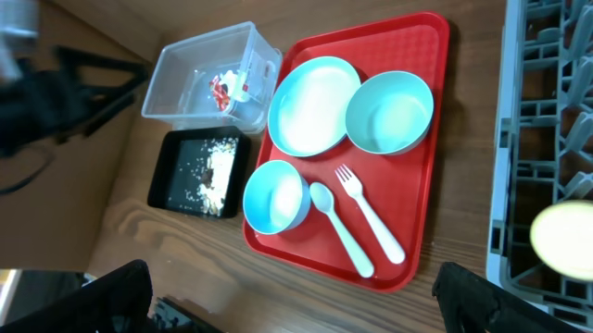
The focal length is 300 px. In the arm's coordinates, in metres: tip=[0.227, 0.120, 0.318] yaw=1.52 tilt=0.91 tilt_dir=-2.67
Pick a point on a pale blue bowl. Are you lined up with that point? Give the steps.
Pale blue bowl: at (276, 198)
Going straight down, the gripper lands at: (443, 271)
Error right in the image ≈ -0.250 m
Error up in the image ≈ 0.118 m
Image right, in the arm's axes = (cos(yaw), sin(yaw)) = (cos(1.52), sin(1.52)) = (0.051, 0.999)
Image up, in the arm's axes = (-sin(yaw), cos(yaw)) = (-0.999, 0.051)
Move = error right * image right + error up * image up = -0.250 * (0.051, 0.999) + 0.118 * (-0.999, 0.051) = (-0.131, -0.244) m
Goal = tip + move = (0.227, 0.120) + (-0.131, -0.244) = (0.096, -0.124) m
Distance to move = sqrt((-0.131)^2 + (-0.244)^2) = 0.277 m
Lined up (within 0.02 m)? 0.277 >= 0.02, so no
